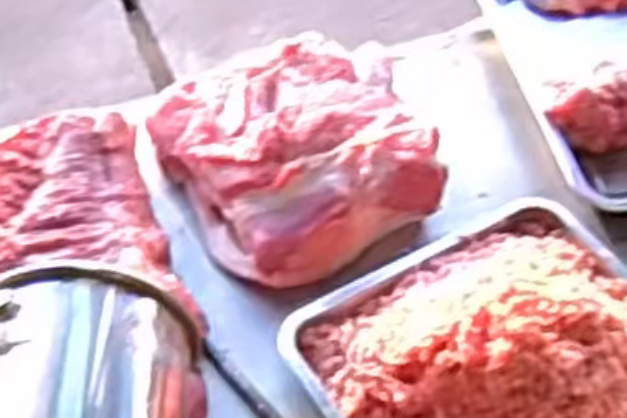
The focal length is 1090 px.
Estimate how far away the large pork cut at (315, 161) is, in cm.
103.4
